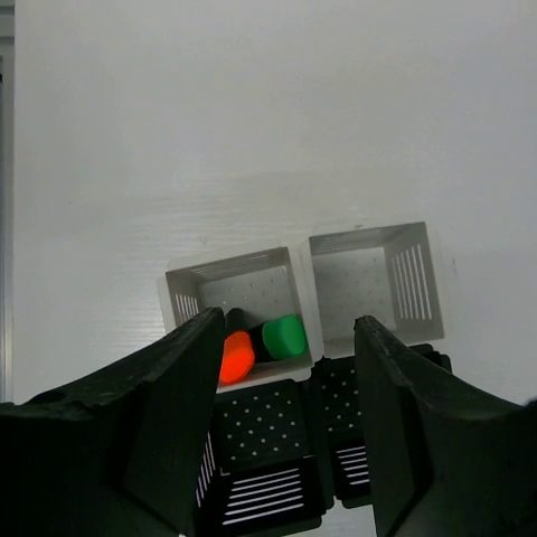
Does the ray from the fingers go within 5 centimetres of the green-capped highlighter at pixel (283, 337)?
No.
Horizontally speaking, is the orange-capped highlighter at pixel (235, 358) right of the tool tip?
No.
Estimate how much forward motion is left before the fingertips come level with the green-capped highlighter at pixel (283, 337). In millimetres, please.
58 millimetres.
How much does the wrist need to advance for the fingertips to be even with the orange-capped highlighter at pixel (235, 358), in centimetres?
4.5 centimetres.
